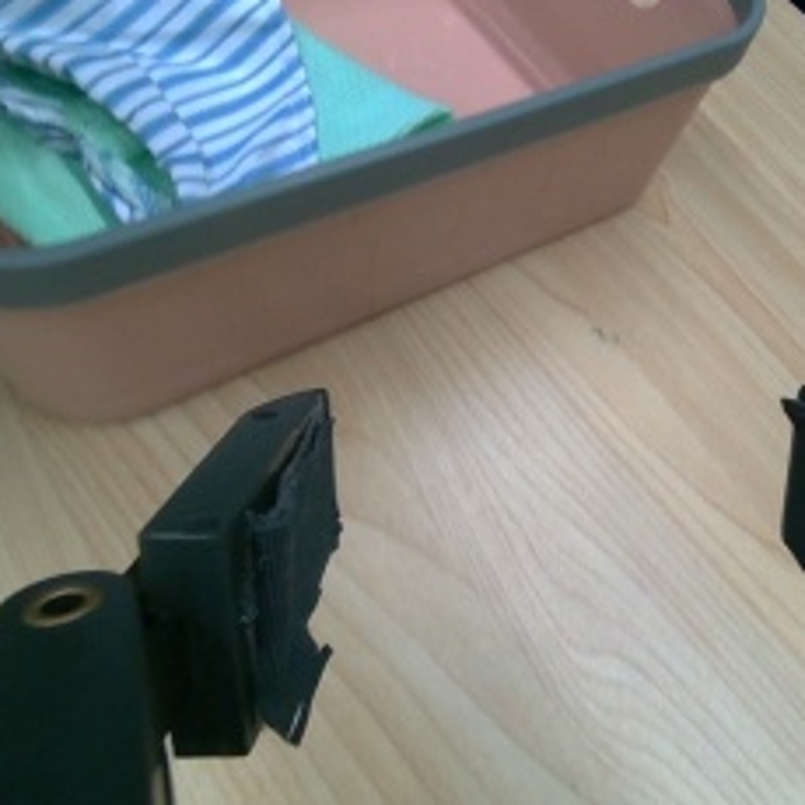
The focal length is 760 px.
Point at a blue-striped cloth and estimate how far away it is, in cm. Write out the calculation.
Location: (159, 43)
Edges: (16, 116), (290, 32)
Span in pixels = sqrt((290 - 16)^2 + (116 - 32)^2) = 287 px
Real span: about 9.6 cm
Depth = focal length * real span / span in pixels = 760 * 9.6 / 287 = 25.4 cm
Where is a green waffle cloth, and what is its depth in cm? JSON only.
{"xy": [22, 183], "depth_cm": 25.1}
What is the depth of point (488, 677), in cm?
21.6
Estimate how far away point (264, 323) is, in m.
0.224
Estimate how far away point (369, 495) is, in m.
0.235
